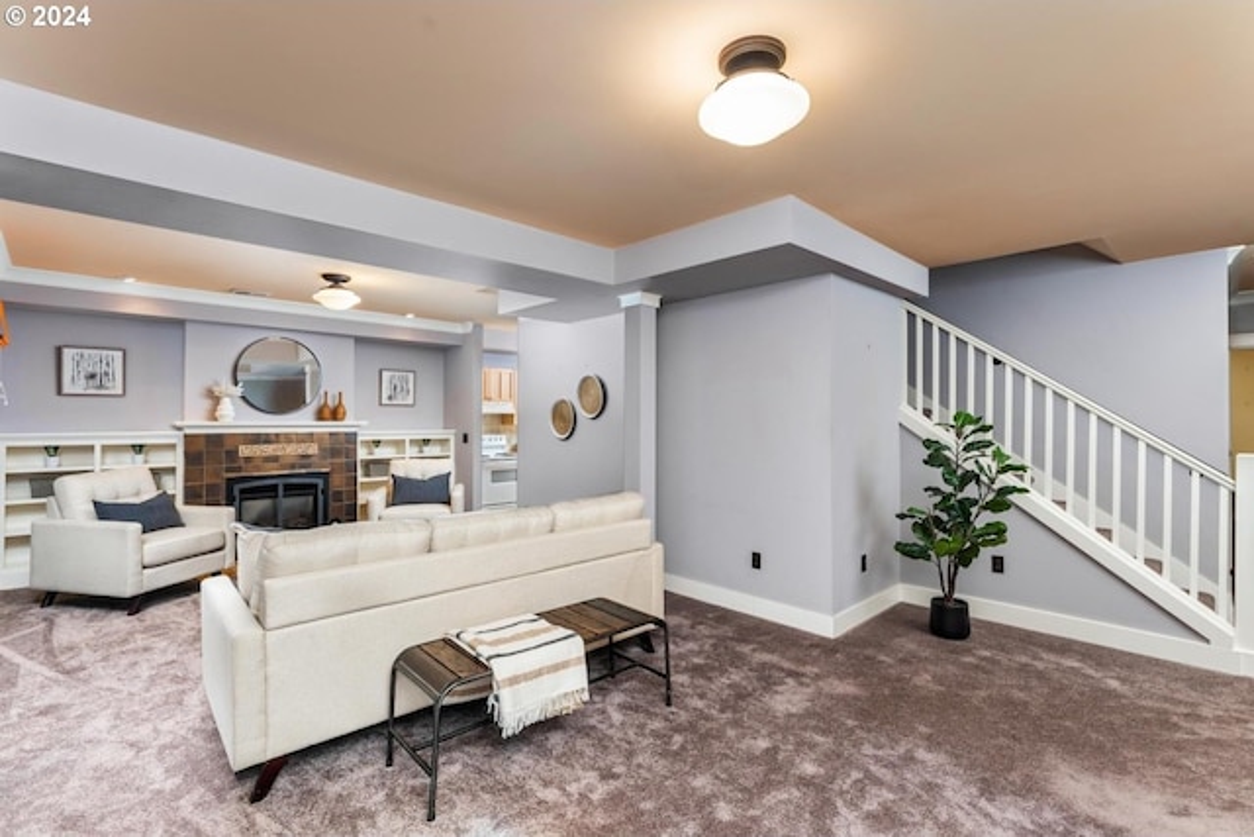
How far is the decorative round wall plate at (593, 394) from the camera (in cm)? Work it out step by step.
Endpoints: (592, 374), (592, 419)
True size ≈ 39.1 cm
Size in the image = 419 - 374 = 45 px
Focal length ≈ 590 px
Depth = focal length · true size / size in the image = 590 · 39.1 / 45 = 512.6 cm
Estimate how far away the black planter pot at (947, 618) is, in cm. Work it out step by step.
Endpoints: (950, 598), (950, 640)
True size ≈ 25.3 cm
Size in the image = 640 - 598 = 42 px
Depth = focal length · true size / size in the image = 590 · 25.3 / 42 = 355.4 cm
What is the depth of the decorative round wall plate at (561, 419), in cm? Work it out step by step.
Endpoints: (563, 398), (563, 440)
True size ≈ 38.2 cm
Size in the image = 440 - 398 = 42 px
Depth = focal length · true size / size in the image = 590 · 38.2 / 42 = 536.6 cm
